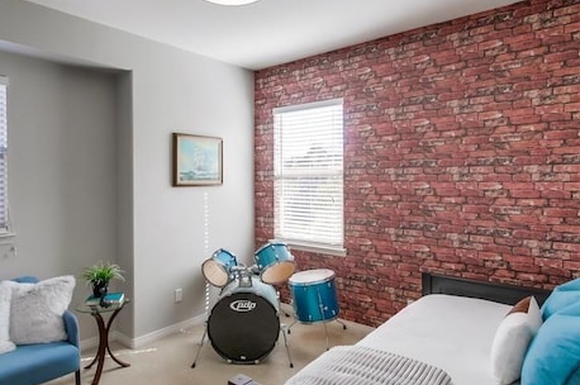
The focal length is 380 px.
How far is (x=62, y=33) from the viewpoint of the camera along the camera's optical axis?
2.87 m

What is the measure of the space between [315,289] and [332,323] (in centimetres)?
83

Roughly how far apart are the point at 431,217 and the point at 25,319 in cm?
320

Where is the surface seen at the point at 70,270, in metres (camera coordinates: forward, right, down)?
(3.25, -1.94, 0.69)

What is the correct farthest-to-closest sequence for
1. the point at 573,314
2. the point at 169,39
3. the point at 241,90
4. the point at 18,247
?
1. the point at 241,90
2. the point at 169,39
3. the point at 18,247
4. the point at 573,314

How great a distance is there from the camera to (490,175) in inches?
121

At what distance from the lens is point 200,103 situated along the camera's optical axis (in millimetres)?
3954

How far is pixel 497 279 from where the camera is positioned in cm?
306

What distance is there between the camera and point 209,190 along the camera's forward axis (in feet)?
13.4

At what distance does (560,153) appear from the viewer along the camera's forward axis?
9.14ft

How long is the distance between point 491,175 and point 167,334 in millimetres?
3226

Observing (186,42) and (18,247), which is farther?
(186,42)

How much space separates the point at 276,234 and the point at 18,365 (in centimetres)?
275

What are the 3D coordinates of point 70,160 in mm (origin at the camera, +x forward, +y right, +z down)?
(3243, -1937, -284)

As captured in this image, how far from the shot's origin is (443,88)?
3.27m

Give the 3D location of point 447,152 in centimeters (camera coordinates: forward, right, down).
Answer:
(326, 133, -34)

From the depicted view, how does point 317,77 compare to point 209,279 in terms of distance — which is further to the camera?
point 317,77

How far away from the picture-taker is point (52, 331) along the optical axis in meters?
2.51

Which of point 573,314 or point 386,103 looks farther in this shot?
point 386,103

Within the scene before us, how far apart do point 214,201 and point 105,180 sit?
113cm

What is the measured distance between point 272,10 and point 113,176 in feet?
6.88

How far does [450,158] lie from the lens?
325cm

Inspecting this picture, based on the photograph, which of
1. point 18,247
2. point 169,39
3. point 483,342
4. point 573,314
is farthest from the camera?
point 169,39
